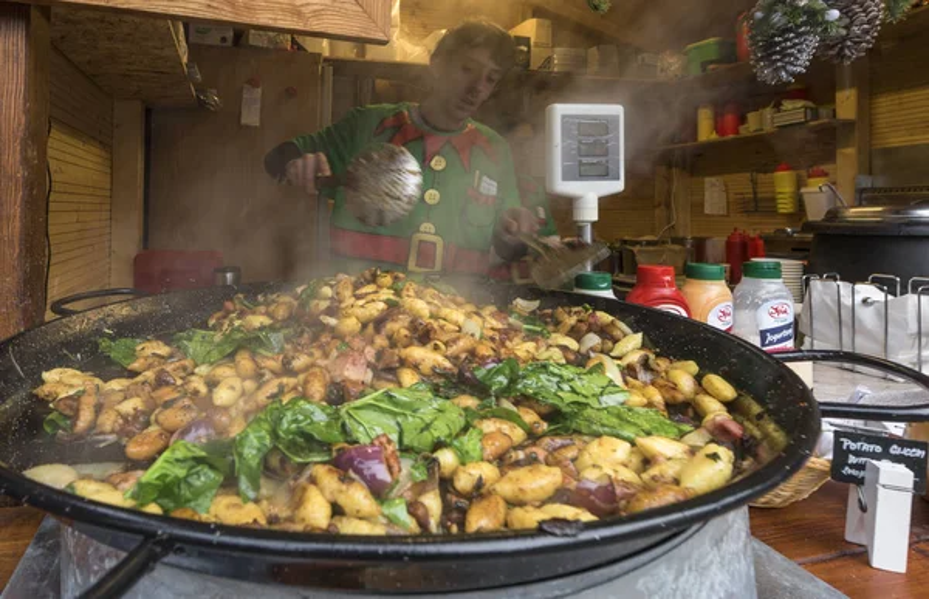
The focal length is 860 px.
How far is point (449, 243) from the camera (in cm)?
258.4
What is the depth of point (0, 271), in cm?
129.7
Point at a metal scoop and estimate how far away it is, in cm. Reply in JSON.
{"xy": [380, 184], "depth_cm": 200.3}
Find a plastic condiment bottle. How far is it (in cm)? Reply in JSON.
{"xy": [764, 308], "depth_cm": 147.5}
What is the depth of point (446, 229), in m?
2.583
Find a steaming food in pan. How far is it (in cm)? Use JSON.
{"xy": [398, 418], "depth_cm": 101.9}
